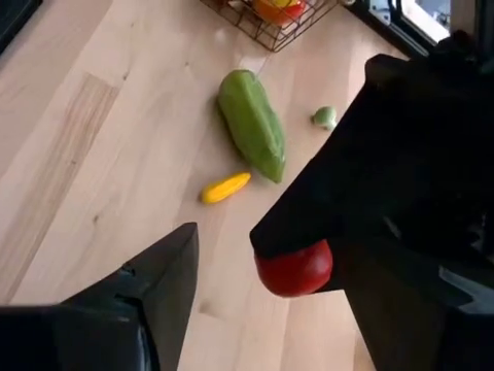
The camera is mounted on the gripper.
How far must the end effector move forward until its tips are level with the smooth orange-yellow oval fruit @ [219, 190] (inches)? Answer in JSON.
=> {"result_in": 8.5}
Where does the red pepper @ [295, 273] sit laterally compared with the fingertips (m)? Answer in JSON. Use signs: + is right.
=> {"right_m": 0.012}
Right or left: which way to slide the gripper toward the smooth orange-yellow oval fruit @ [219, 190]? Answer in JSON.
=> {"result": "left"}
